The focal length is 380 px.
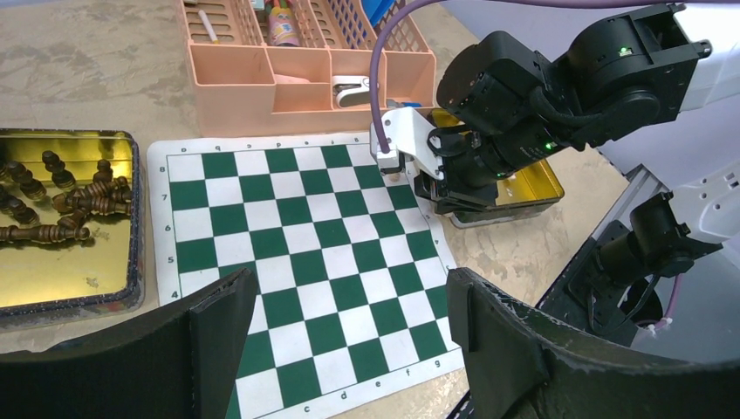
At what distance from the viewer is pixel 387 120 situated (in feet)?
1.187

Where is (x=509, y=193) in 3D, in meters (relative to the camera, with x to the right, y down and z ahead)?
(0.205, -0.031, 0.576)

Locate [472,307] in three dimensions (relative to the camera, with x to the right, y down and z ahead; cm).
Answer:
(3.1, 3.0, 12.0)

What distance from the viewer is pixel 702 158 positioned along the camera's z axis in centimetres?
65.9

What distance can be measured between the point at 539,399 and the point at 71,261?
1.362 ft

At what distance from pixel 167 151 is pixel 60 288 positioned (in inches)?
6.87

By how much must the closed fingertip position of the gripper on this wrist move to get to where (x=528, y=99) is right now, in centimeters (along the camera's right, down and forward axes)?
(12.5, -11.3, 13.9)

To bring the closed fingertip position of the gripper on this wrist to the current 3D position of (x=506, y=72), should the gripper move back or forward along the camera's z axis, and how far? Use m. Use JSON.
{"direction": "forward", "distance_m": 0.123}

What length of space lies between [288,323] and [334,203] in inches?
6.14

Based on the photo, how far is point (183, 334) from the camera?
9.0 centimetres

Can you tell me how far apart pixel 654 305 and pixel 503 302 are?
59.2 centimetres

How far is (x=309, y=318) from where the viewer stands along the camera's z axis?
389mm

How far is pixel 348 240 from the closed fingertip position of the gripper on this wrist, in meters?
0.302

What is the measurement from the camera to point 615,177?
2.299ft

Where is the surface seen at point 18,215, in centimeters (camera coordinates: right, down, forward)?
(-32.6, 0.2, 33.9)

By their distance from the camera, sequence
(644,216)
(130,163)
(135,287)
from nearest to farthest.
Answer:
(135,287) → (130,163) → (644,216)

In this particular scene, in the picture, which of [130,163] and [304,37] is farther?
[304,37]

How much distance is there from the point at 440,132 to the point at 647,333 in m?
0.428

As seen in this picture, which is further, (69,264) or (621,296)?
(621,296)

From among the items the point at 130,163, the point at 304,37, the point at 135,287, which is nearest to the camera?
the point at 135,287

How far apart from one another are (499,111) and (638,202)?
54.3 centimetres

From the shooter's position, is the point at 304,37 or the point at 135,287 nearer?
the point at 135,287

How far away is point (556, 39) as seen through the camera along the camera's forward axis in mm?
722

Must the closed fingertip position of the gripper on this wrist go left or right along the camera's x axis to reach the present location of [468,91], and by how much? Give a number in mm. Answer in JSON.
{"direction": "right", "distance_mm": 77}

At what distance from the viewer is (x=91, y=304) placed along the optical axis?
0.977ft

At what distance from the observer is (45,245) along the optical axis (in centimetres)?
34.4

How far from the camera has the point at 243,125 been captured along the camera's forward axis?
0.455 metres
